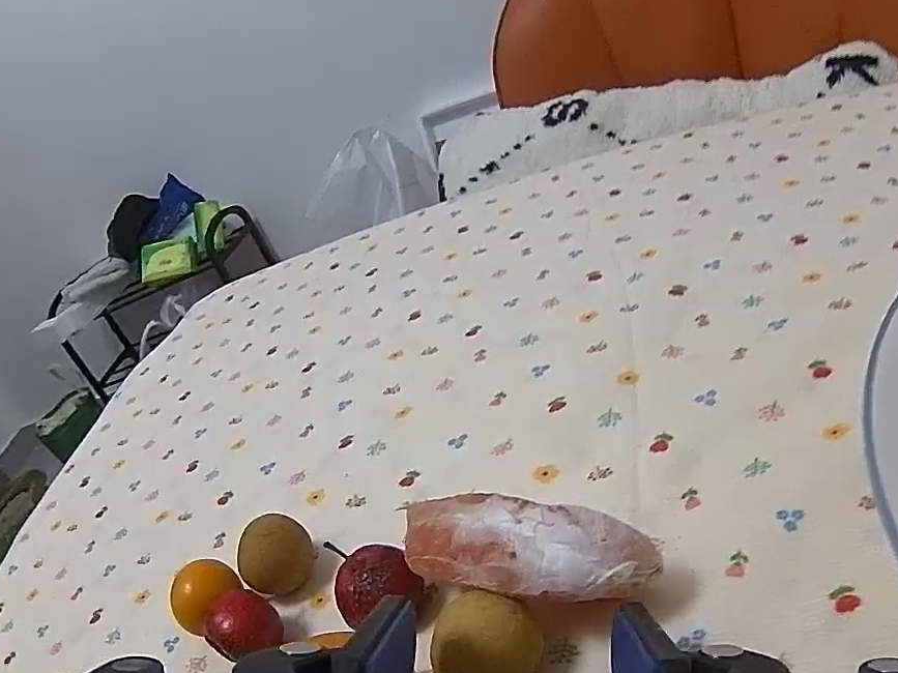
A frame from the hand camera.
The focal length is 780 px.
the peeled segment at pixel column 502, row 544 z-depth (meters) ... 0.18
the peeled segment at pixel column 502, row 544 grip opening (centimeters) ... 2
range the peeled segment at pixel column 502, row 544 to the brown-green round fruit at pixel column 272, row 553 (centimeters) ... 9
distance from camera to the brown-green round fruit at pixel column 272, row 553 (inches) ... 9
